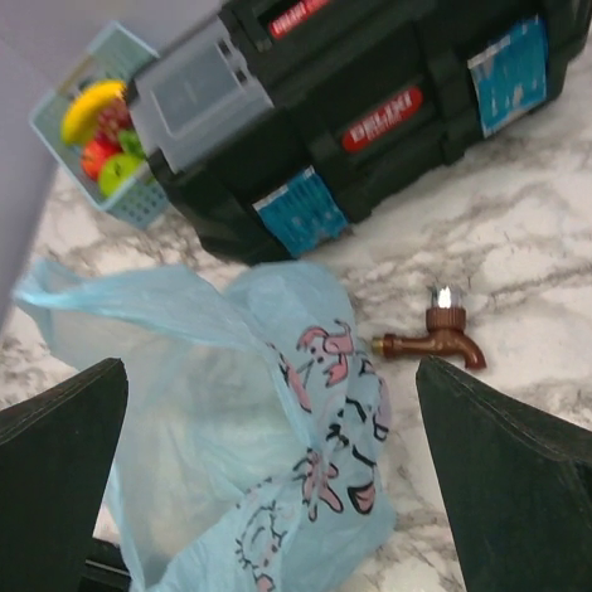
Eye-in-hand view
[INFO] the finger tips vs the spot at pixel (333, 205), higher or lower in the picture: Lower.
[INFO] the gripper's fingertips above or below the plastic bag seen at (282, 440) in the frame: Above.
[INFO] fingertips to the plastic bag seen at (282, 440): 39.3 centimeters.
